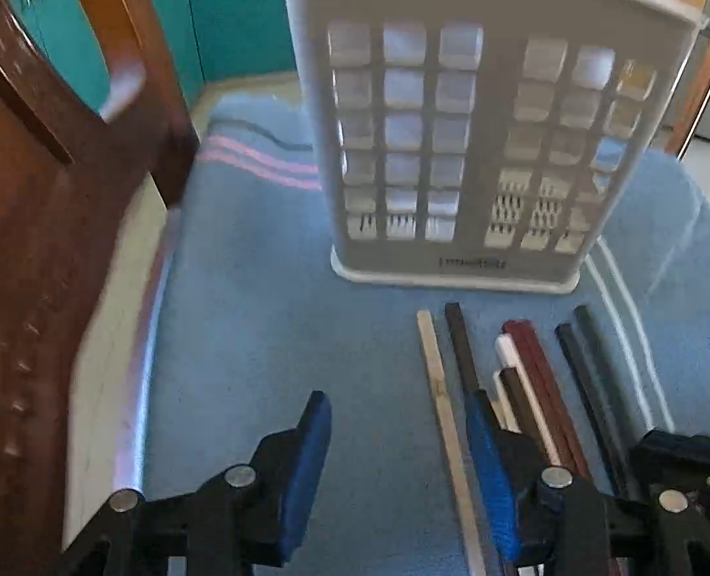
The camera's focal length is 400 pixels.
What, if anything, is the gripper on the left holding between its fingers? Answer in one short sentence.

The gripper on the left doesn't appear to be holding anything.

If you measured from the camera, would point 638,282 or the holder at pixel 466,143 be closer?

The holder at pixel 466,143

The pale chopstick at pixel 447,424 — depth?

6.3 inches

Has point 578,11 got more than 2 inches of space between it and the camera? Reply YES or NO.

YES

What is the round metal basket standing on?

It's a pale plastic basket, on blue cloth.

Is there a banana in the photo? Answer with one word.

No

